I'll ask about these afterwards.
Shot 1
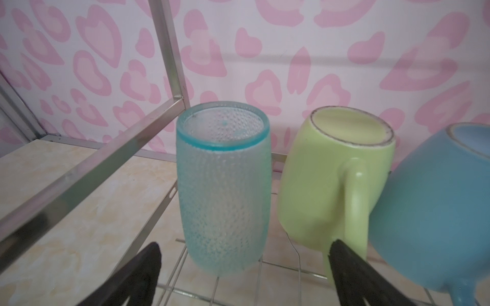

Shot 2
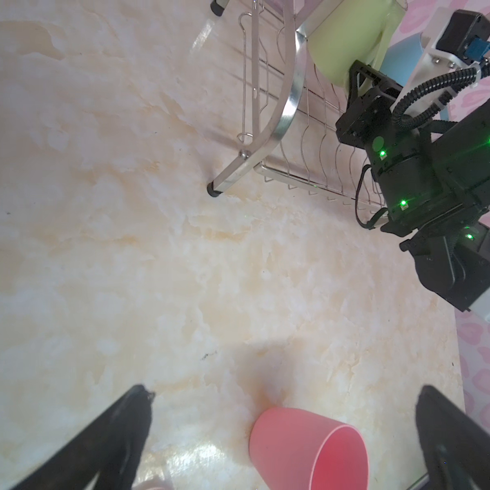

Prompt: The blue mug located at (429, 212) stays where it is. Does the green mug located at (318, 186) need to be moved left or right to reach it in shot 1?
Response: Right

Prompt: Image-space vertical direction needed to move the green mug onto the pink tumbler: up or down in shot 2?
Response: Down

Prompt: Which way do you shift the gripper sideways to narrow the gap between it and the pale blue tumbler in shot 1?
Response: Left

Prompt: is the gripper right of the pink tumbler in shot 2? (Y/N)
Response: N

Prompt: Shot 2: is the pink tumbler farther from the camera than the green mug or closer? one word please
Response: Closer

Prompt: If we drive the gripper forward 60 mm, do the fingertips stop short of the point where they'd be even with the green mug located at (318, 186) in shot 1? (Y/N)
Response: N

